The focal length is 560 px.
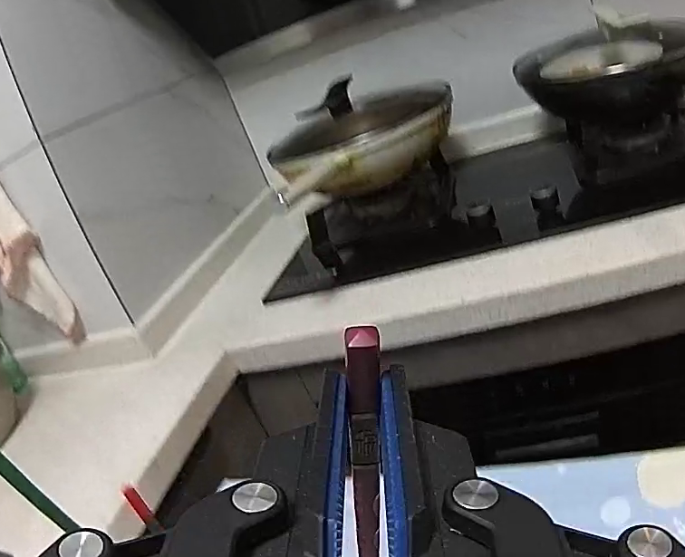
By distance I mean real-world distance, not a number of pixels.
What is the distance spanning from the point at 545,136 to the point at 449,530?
1057 millimetres

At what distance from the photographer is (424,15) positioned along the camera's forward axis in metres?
1.015

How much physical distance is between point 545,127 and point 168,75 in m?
0.740

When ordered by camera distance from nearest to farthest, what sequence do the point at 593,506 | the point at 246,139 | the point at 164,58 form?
1. the point at 593,506
2. the point at 164,58
3. the point at 246,139

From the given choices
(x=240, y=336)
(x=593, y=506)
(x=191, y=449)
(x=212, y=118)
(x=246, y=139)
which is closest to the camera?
(x=593, y=506)

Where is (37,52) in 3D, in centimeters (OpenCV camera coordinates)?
(-44.6, -31.9, 68.1)

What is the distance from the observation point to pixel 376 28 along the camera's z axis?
3.448 ft

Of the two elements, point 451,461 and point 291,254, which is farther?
point 291,254

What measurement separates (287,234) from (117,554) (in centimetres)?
102.6

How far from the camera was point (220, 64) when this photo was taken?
1.106m

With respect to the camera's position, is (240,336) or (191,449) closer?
(191,449)

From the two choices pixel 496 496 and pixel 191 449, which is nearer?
pixel 496 496

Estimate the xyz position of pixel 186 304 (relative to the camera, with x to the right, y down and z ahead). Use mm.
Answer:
(-255, 44, 893)

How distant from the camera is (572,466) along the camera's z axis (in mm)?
410

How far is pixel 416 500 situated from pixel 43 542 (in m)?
0.583

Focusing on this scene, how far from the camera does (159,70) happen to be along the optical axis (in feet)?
3.152

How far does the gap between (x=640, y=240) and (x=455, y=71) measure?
0.613m

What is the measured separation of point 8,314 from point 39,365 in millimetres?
106

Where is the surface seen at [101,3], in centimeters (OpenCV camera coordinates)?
(-42.3, -47.0, 82.6)

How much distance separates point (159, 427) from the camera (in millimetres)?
625

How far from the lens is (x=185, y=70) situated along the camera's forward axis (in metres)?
1.043

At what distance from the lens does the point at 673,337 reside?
597 mm

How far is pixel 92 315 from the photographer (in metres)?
0.804
